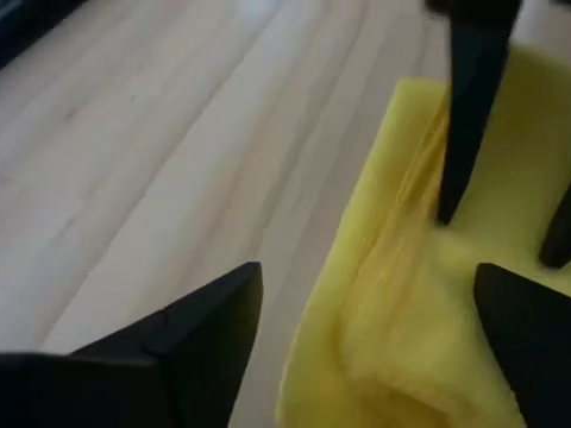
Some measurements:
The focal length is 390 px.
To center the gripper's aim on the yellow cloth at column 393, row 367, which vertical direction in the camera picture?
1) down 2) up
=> 1) down
